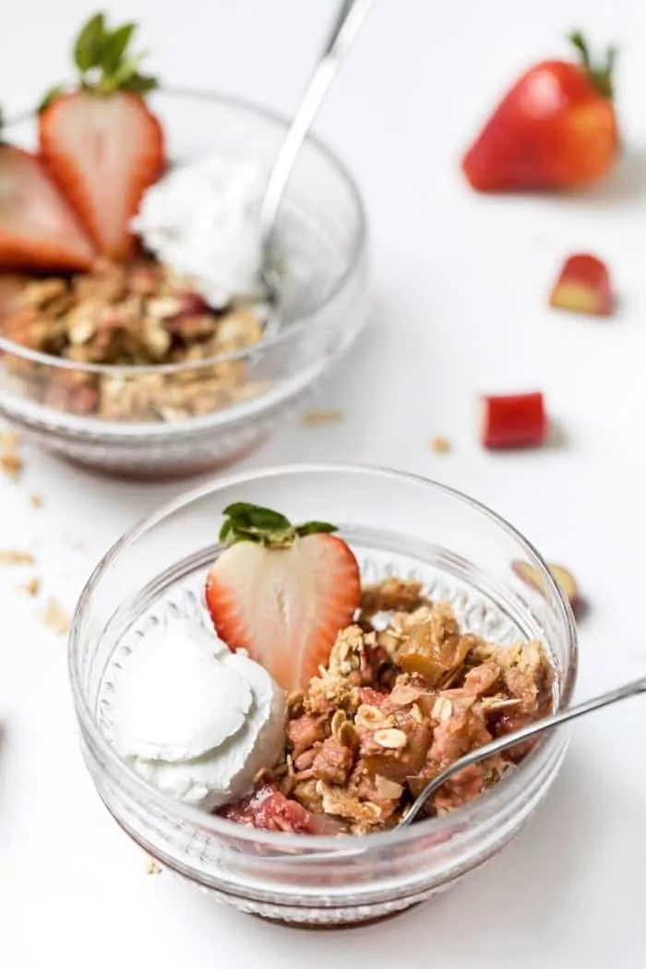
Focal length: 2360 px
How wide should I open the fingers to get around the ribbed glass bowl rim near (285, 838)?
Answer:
Around 11.0 cm
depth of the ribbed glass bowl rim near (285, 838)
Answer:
Around 49.6 cm
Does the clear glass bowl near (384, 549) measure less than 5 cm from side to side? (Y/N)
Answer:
N
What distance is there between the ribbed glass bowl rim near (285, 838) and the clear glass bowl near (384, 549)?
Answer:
Around 12.5 cm
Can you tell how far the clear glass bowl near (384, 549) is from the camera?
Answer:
Around 60.4 cm
